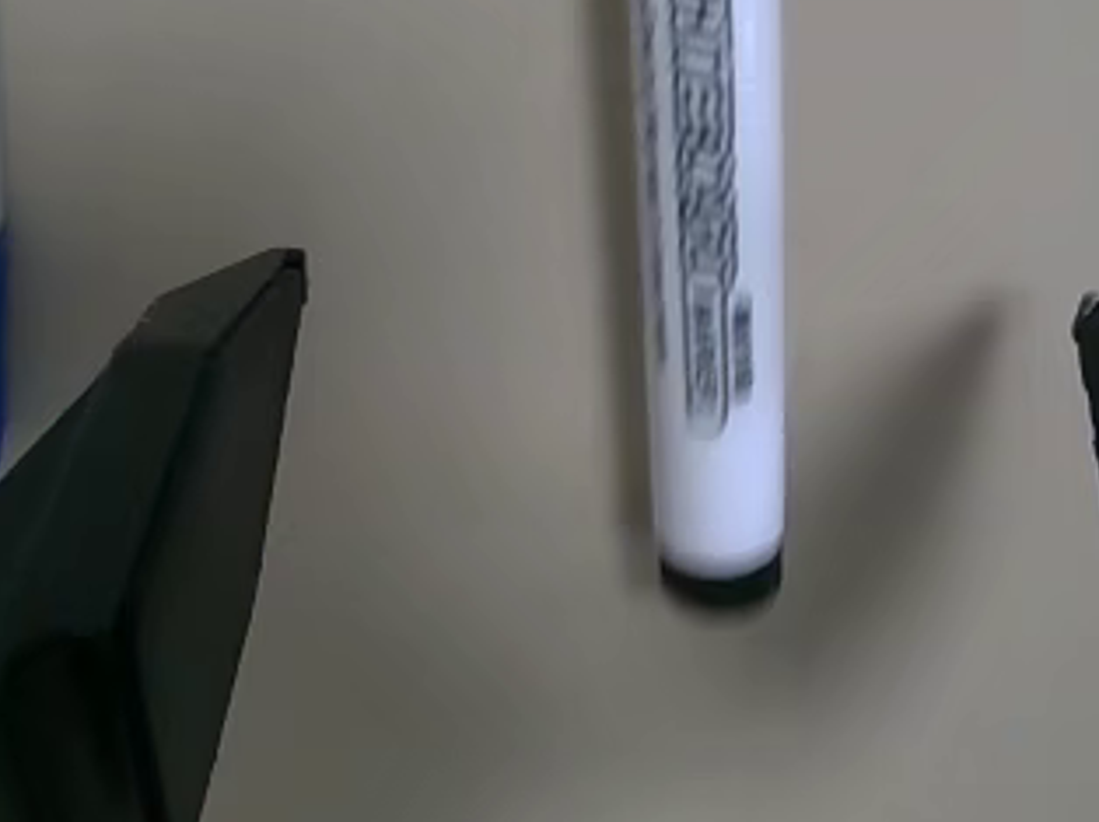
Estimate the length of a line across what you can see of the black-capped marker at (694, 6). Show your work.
Physical size ≈ 1.4 cm
Edges: (629, 8), (780, 4)
Apparent size = √((780 - 629)² + (8 - 4)²) = 151 px
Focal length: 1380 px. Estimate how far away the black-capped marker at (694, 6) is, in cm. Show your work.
Distance from the camera = focal length · physical size / apparent size = 1380 · 1.4 / 151 = 12.8 cm
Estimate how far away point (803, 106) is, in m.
0.141
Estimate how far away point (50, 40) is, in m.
0.147
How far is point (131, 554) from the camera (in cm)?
8.5
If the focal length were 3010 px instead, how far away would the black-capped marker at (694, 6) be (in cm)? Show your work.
Distance from the camera = focal length · physical size / apparent size = 3010 · 1.4 / 151 = 27.9 cm
